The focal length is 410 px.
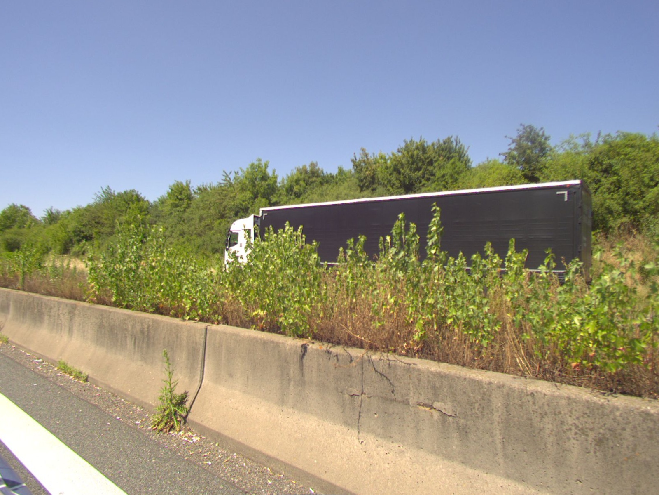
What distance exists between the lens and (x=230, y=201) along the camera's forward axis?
143ft

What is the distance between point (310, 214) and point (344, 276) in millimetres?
14734

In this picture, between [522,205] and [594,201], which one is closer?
[594,201]

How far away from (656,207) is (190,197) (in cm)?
4897

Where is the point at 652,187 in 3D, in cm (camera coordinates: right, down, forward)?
(841, -152, 1116)

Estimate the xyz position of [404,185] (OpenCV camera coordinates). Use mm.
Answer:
(5960, -4793, 33062)

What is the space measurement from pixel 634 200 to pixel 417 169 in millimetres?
20503

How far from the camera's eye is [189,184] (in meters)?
51.5

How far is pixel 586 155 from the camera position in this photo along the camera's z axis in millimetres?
23223

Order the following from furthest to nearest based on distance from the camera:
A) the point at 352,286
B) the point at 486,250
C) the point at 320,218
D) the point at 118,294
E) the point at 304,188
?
1. the point at 304,188
2. the point at 320,218
3. the point at 118,294
4. the point at 352,286
5. the point at 486,250

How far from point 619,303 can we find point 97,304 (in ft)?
18.0

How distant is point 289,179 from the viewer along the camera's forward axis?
49.6 metres

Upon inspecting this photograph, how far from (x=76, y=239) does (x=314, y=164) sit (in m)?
40.2

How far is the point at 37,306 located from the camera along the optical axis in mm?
6079

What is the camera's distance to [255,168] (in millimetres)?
43358

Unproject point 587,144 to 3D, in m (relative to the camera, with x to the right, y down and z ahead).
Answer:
(15.16, -5.87, 24.93)

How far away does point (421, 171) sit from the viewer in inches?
1213

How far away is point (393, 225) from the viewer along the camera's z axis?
324 centimetres

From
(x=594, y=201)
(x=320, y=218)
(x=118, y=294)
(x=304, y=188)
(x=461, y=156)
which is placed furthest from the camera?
(x=304, y=188)

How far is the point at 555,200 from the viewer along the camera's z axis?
41.0 ft

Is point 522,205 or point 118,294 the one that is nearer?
point 118,294

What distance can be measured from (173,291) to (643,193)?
12317 millimetres

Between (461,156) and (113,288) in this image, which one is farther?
(461,156)
